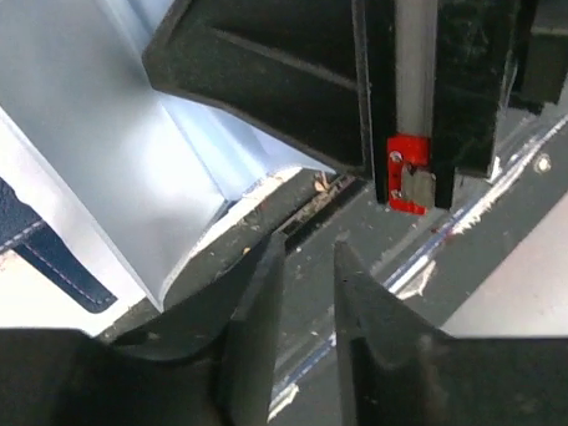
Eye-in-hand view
<question>Which one is closer to the lens, the surface at (492,28) or the surface at (426,196), in this image?</question>
<answer>surface at (492,28)</answer>
<question>Which is at a greater distance from the camera, the surface at (269,31) or the surface at (30,299)?</question>
<answer>surface at (30,299)</answer>
<question>Can you tell me whether the surface at (125,318) or the surface at (15,198) is closer to the camera?</question>
<answer>surface at (15,198)</answer>
<question>What is the depth value of the surface at (356,41)? Measure in m.</question>
<answer>0.078</answer>
<question>What's the length of the vector from the surface at (492,28) to the surface at (269,31)? Measure in m.</question>
<answer>0.060</answer>
